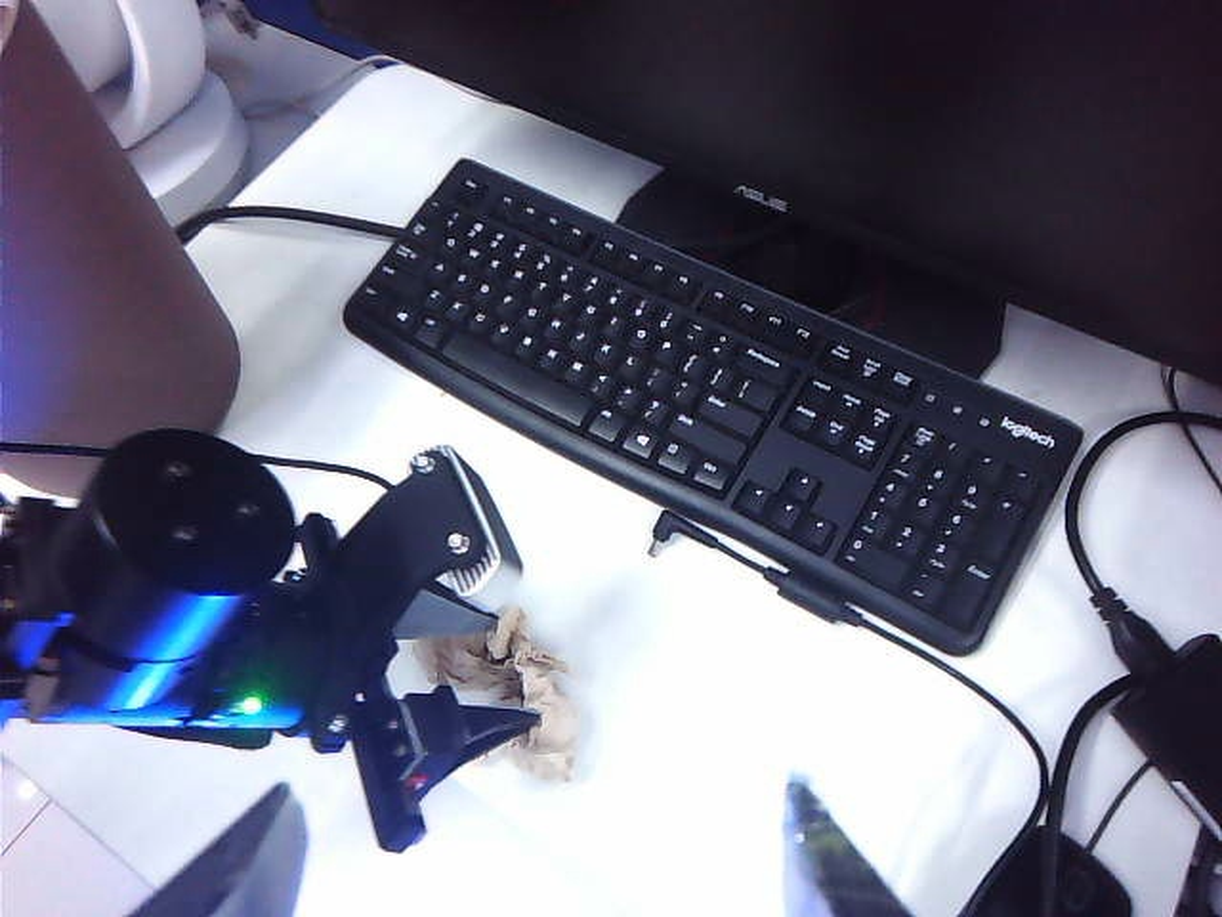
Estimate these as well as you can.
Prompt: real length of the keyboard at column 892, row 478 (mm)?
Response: Approximately 446 millimetres.

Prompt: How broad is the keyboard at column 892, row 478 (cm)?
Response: Approximately 15.3 centimetres.

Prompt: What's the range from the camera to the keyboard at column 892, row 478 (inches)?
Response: Approximately 19.4 inches.

